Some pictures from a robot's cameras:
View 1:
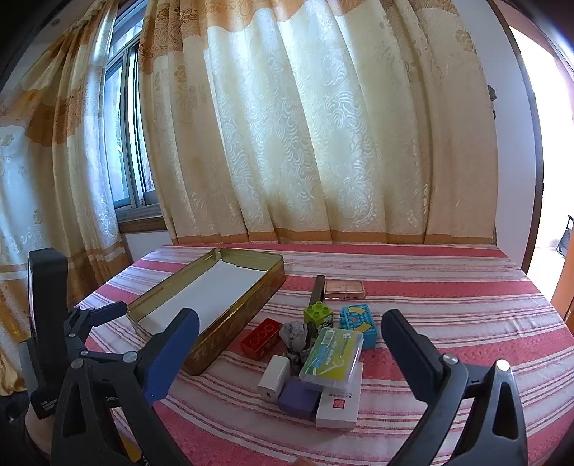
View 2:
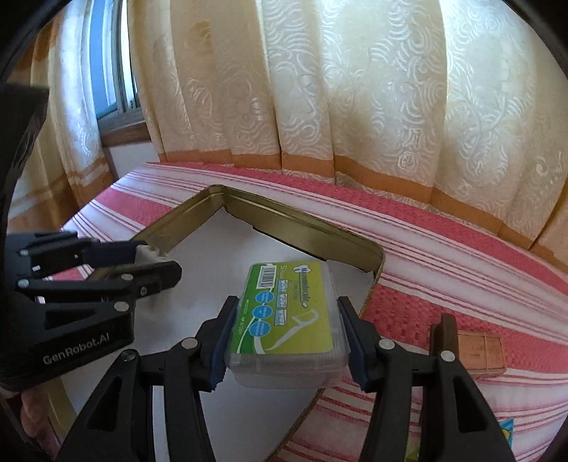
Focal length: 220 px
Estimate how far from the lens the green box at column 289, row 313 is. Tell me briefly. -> Estimated at 9.8 centimeters.
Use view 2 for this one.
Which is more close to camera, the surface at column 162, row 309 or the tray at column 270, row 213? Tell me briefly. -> The surface at column 162, row 309, I think.
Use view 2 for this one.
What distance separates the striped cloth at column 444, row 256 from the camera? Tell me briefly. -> Estimated at 21.7 centimeters.
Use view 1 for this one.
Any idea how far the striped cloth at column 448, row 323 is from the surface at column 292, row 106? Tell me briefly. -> Just about 54.5 centimeters.
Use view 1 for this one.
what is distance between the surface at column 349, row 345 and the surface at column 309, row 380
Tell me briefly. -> ~5.9 centimeters
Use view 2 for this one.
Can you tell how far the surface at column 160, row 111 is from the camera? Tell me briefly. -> Somewhere near 33.9 centimeters.
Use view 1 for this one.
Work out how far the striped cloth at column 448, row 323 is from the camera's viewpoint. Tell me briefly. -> It's about 26.4 centimeters away.
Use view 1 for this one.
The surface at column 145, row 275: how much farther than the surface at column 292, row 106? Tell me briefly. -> Around 9.7 centimeters, I think.
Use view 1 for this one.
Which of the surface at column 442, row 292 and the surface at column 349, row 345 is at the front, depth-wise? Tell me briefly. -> The surface at column 349, row 345 is nearer the lens.
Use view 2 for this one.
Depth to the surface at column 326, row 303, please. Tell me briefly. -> It's about 10.2 centimeters away.
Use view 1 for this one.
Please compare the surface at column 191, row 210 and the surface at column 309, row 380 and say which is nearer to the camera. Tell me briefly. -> Going with the surface at column 309, row 380.
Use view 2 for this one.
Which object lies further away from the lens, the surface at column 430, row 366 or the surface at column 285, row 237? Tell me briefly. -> Looks like the surface at column 285, row 237.
